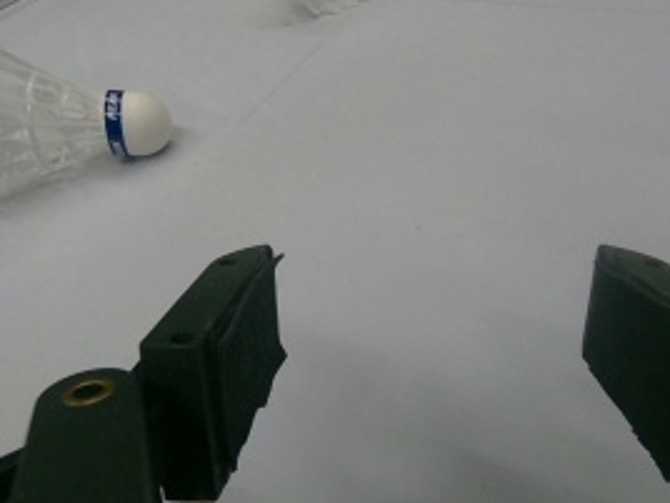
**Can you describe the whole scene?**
Two dark gripper fingers are held open over a pale, mostly empty surface. A shuttlecock with a rounded white tip, a blue band and a see-through skirt lies on its side at the upper left, partly cut off by the edge of the photo. A small, pale, crumpled-looking shape is just visible at the top edge.

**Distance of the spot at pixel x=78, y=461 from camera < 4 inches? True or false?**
true

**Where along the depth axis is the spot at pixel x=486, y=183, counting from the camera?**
7.4 inches

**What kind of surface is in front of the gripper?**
A plain, pale grey-white surface

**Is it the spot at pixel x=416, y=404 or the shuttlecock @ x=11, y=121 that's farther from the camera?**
the shuttlecock @ x=11, y=121

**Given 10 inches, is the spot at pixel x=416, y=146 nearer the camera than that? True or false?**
true

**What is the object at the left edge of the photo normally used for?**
Playing badminton

